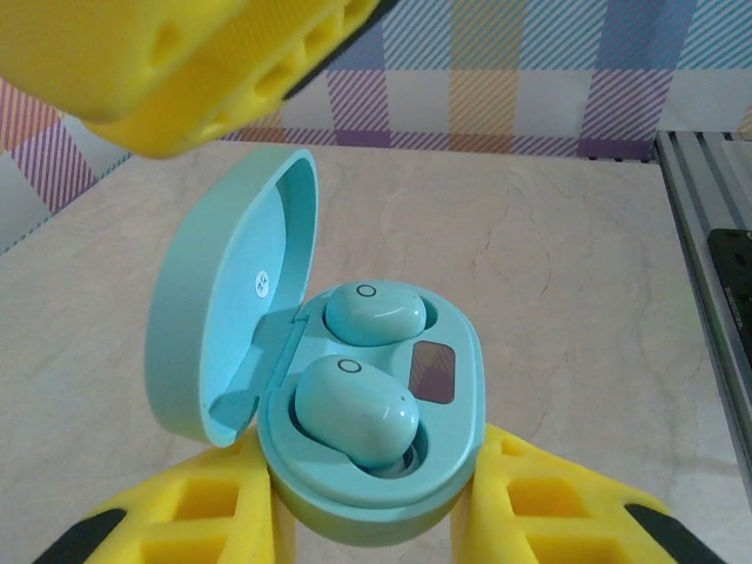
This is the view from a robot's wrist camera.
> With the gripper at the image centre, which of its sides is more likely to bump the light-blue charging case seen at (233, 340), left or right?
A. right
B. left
B
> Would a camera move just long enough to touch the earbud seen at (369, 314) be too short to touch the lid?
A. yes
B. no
B
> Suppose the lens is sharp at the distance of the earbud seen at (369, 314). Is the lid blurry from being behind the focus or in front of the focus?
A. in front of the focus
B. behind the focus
A
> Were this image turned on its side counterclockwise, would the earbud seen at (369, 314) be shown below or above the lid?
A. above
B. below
A
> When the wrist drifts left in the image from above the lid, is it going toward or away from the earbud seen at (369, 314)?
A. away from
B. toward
A
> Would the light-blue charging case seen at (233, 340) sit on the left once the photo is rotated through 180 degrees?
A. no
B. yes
A
